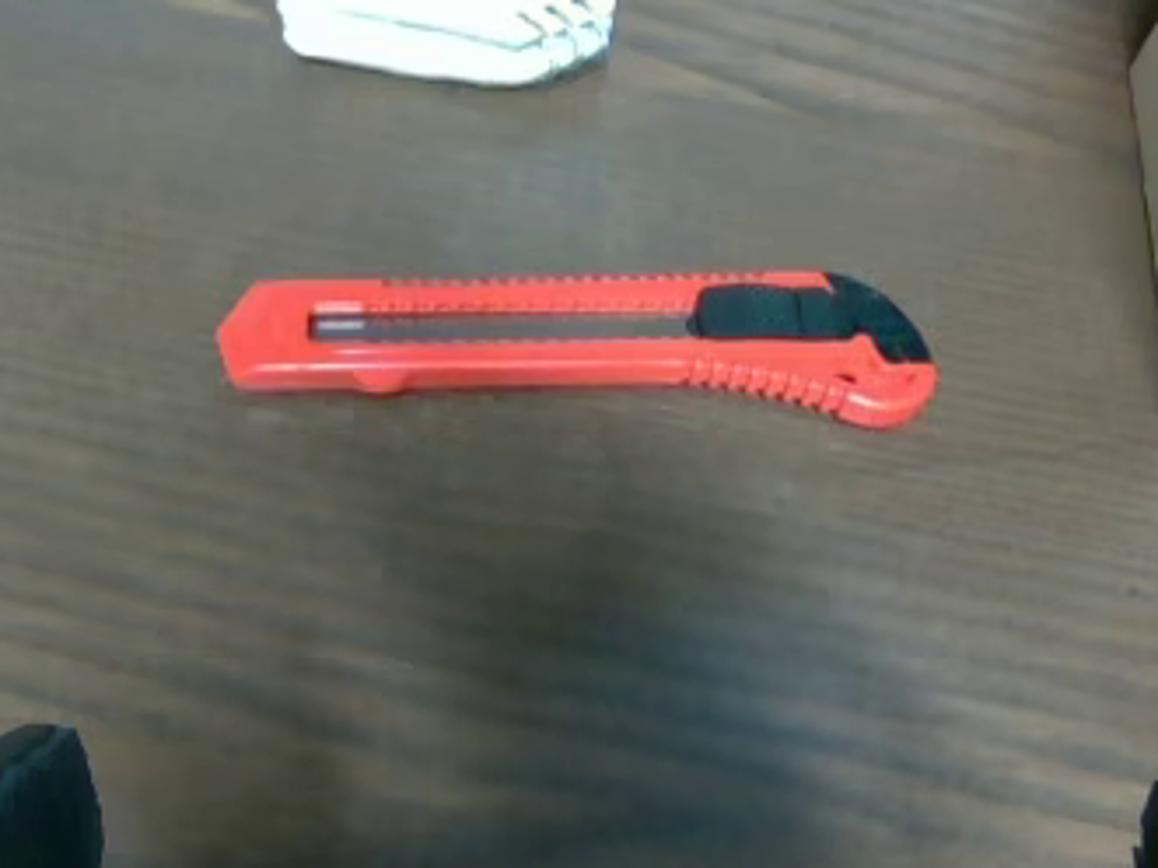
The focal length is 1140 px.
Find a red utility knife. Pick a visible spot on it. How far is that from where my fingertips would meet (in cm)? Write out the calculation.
Where the fingertips would meet: at (606, 797), depth ≈ 9.5 cm
Red utility knife: at (795, 337), depth ≈ 24.0 cm
Forward = object depth − fingertip depth = 24.0 − 9.5 = 14.5 cm
Right of the fingertips ≈ 3.8 cm
Down from the fingertips ≈ -4.6 cm
Distance = √(forward² + right² + down²) = √(14.5² + 3.8² + (-4.6)²) = 15.7 cm
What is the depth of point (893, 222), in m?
0.279
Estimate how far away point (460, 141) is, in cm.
27.4
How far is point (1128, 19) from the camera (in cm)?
34.3
